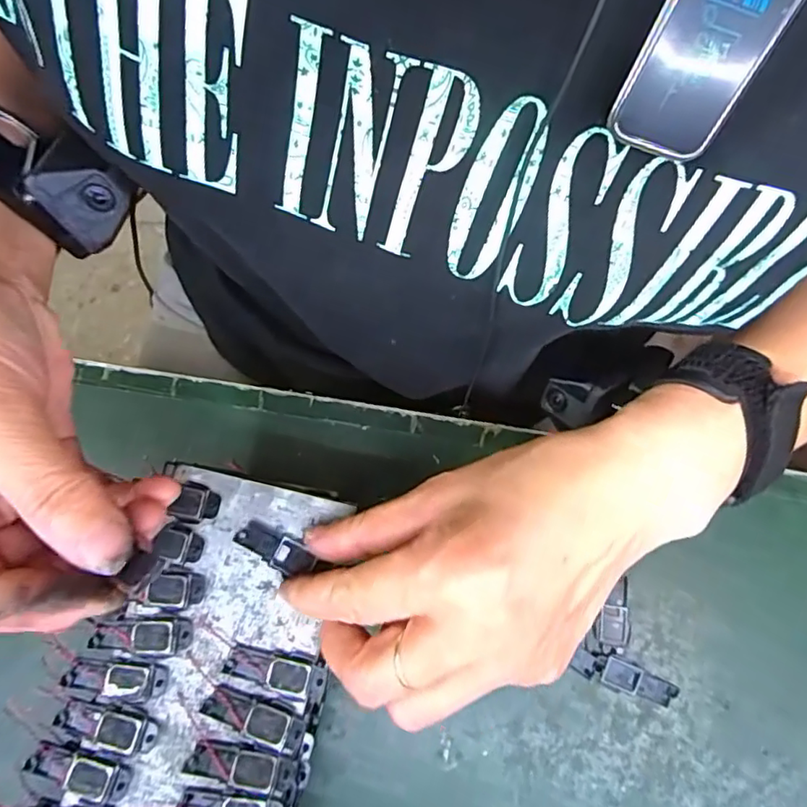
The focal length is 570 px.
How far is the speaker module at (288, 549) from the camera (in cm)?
24.0
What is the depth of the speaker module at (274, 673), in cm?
22.7
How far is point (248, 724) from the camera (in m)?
0.22
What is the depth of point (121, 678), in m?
0.22
